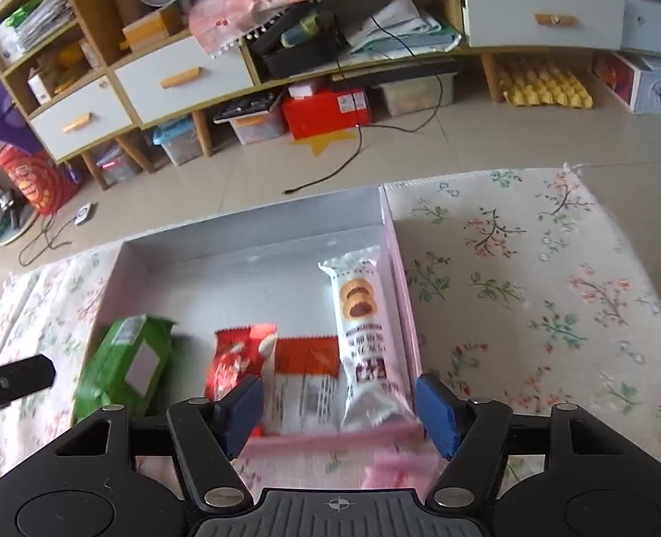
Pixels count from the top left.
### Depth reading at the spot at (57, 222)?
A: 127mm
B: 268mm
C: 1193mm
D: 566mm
C

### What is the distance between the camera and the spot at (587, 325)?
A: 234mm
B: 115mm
A

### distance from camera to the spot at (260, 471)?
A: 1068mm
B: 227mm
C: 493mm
B

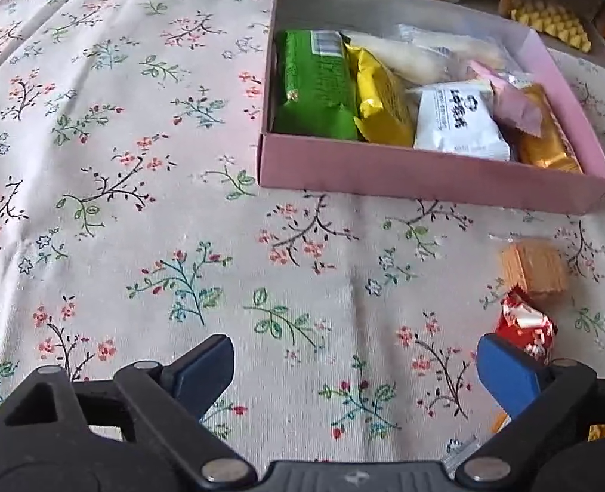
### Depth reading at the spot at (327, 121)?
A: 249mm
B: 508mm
A

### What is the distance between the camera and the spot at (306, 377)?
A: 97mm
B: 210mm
B

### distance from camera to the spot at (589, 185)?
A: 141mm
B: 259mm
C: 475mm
B

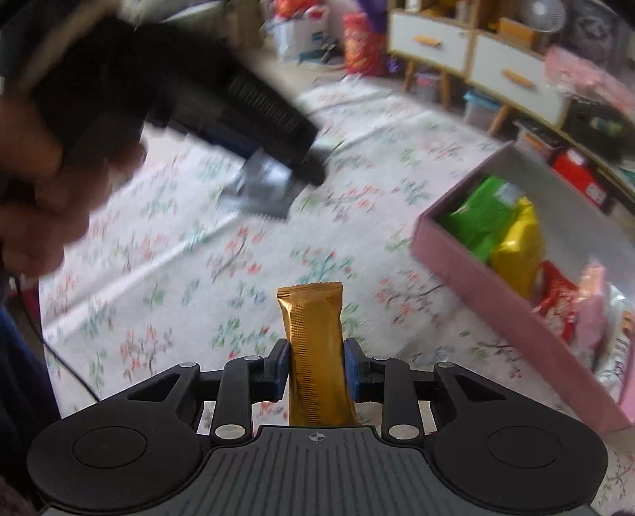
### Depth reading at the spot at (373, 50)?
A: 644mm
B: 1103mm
B

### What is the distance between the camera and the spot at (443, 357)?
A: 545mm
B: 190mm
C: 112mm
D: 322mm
B

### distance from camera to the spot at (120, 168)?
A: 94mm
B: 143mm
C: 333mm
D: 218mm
A

